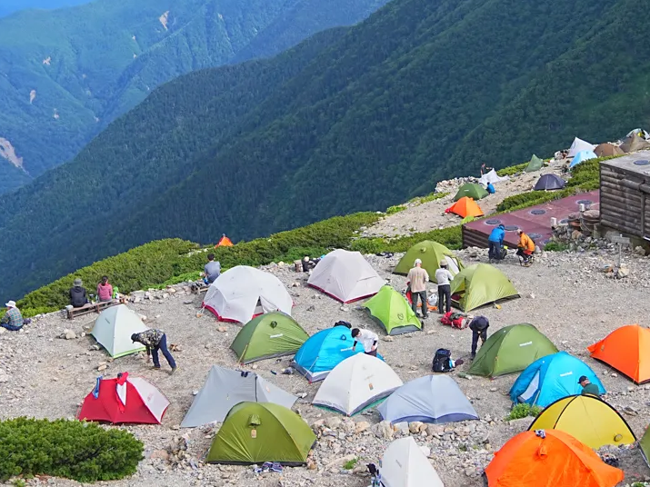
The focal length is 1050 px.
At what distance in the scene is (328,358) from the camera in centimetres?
2406

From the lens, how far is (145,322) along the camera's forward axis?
2886 cm

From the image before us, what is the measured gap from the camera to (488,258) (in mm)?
32301

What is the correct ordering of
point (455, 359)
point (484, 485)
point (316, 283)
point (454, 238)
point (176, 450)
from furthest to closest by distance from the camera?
point (454, 238) > point (316, 283) > point (455, 359) > point (176, 450) > point (484, 485)

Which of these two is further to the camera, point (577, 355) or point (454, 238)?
point (454, 238)

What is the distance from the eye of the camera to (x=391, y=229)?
47965 millimetres

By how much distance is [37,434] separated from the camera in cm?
2029

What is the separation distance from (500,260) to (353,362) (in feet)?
35.8

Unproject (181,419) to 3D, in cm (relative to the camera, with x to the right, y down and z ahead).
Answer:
(-299, 372, 2296)

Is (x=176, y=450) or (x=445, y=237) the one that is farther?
(x=445, y=237)

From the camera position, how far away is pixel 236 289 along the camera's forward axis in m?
28.9

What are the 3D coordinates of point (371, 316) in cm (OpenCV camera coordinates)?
(126, 193, 2797)

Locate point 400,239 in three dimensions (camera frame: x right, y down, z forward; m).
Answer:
(3.08, -0.17, 42.38)

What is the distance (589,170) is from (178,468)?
33167mm

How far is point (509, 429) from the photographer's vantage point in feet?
63.7

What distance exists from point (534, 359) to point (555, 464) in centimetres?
612

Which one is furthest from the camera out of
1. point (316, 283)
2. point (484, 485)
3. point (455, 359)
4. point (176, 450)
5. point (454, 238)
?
point (454, 238)

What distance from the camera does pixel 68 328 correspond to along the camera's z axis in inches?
1170

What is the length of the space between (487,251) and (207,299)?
371 inches

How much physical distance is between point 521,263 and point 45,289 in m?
24.4

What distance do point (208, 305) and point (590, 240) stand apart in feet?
39.2

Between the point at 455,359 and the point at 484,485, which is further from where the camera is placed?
the point at 455,359

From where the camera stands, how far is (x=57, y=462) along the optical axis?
775 inches
